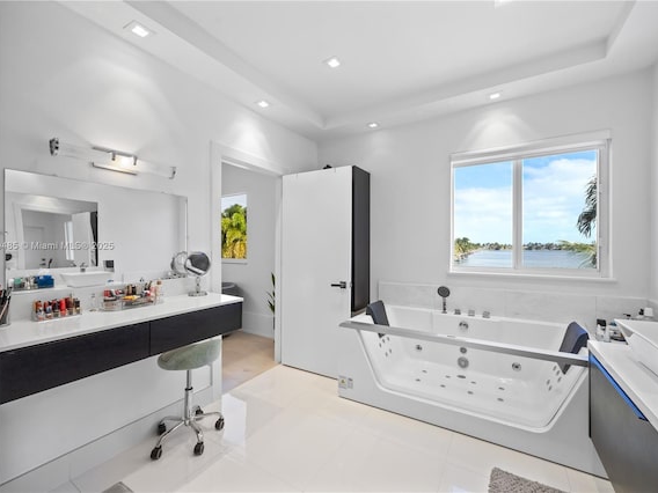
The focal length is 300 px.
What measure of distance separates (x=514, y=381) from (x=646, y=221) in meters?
1.65

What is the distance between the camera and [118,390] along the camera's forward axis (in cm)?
202

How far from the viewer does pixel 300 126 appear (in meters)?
3.44

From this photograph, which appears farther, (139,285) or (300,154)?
(300,154)

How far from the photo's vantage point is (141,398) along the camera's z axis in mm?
2145

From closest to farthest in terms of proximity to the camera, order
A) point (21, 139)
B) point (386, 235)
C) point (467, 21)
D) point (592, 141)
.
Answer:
point (21, 139), point (467, 21), point (592, 141), point (386, 235)

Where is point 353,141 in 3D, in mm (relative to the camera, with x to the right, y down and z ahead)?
(313, -1290, 3692)

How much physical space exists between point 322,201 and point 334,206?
151mm

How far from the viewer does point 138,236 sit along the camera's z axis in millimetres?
2203

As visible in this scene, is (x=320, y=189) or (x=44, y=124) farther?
(x=320, y=189)

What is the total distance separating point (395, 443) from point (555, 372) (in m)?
1.31

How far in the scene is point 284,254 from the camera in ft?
11.4

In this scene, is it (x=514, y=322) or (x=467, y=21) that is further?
(x=514, y=322)

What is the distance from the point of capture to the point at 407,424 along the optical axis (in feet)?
7.48

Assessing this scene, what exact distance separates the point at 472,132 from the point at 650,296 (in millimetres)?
2002

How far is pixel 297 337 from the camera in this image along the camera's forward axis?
336 centimetres

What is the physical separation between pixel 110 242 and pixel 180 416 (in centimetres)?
141

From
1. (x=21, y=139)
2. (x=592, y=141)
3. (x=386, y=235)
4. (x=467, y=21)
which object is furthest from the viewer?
(x=386, y=235)

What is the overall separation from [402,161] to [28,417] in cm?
353

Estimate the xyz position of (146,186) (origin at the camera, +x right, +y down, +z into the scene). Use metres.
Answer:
(-1.32, -0.43, 2.21)

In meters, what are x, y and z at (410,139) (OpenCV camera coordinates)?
(0.92, -1.19, 3.33)

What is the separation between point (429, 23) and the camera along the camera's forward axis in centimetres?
203

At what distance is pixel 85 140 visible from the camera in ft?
6.21
